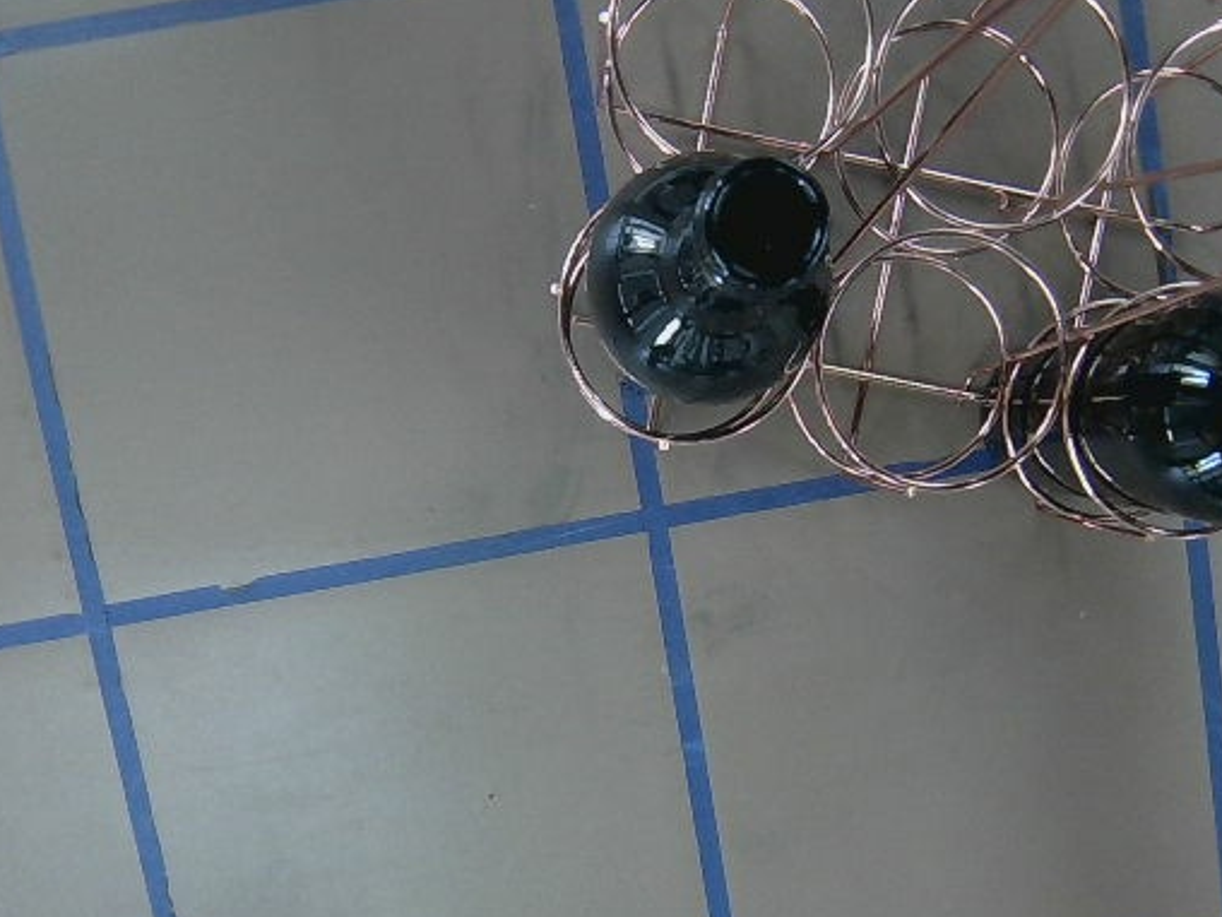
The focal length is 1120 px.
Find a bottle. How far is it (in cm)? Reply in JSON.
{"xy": [710, 253], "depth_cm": 22.6}
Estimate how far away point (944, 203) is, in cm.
47.7
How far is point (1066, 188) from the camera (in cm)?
47.7
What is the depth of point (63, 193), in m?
0.459
